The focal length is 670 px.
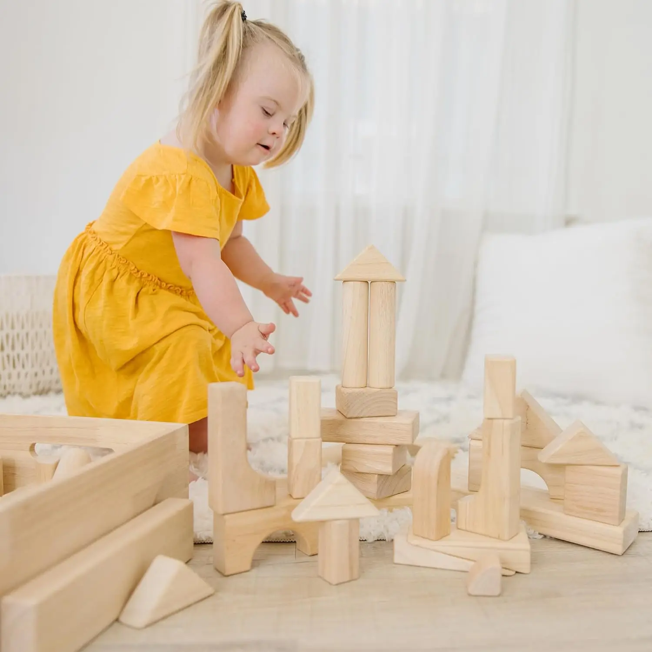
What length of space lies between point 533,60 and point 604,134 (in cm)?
26

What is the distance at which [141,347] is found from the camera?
1021mm

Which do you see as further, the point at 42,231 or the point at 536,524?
the point at 42,231

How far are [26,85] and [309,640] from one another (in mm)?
1611

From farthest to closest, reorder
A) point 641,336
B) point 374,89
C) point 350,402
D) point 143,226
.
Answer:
1. point 374,89
2. point 641,336
3. point 143,226
4. point 350,402

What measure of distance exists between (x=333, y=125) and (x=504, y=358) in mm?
1084

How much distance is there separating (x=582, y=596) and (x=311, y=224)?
1151mm

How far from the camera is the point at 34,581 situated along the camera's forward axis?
0.48 m

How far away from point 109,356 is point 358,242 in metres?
0.76

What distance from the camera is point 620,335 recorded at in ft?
4.40

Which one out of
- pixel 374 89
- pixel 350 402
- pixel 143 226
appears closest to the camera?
pixel 350 402

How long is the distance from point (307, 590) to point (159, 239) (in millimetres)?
633

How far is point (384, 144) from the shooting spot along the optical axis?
1.61 meters

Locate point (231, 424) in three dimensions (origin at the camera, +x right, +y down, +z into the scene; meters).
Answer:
(-0.09, 0.09, 0.60)

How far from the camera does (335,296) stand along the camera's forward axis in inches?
64.2

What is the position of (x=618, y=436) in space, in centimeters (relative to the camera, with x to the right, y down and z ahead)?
(47, 18, 108)

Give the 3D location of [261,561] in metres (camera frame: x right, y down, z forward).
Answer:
(-0.06, 0.23, 0.66)

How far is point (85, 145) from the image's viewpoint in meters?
1.68

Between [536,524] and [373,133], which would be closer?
[536,524]

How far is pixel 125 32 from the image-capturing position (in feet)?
5.38

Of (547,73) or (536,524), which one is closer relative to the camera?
(536,524)

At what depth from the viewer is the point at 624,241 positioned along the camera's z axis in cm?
139

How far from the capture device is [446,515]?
65cm
